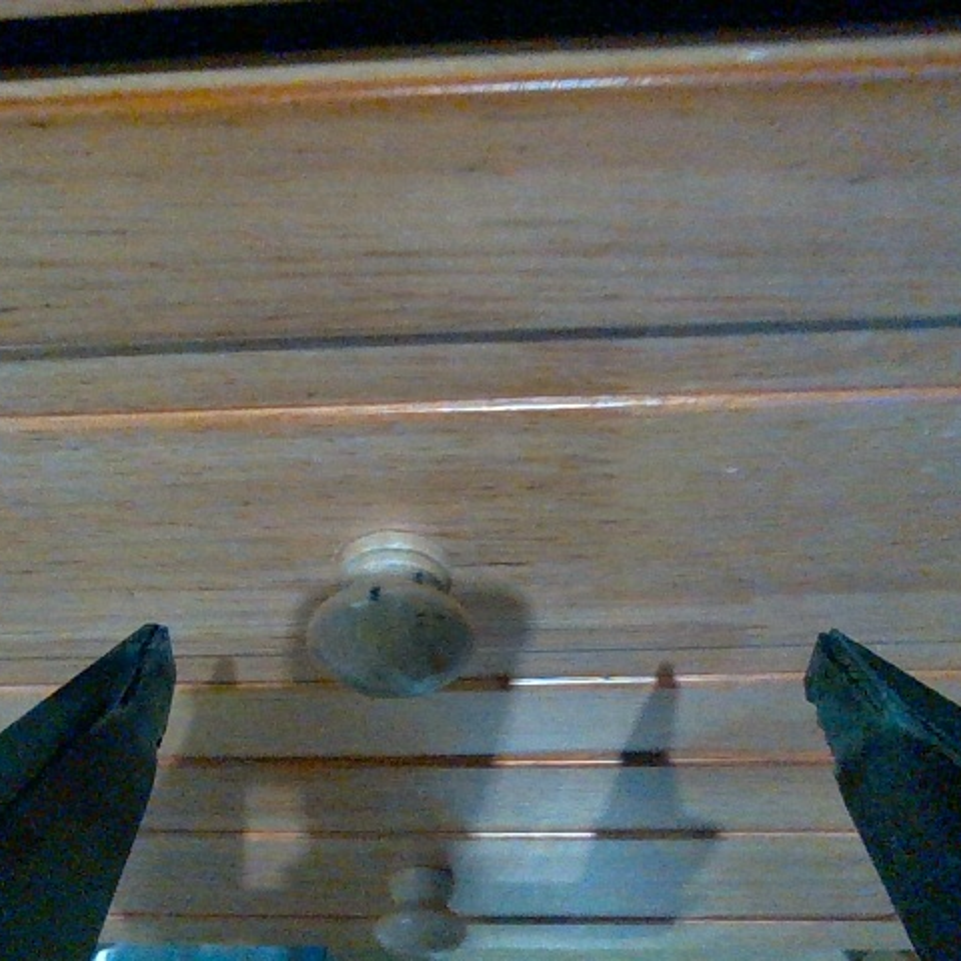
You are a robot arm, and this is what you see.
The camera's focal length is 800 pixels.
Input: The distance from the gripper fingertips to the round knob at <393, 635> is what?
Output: About 0.015 meters.
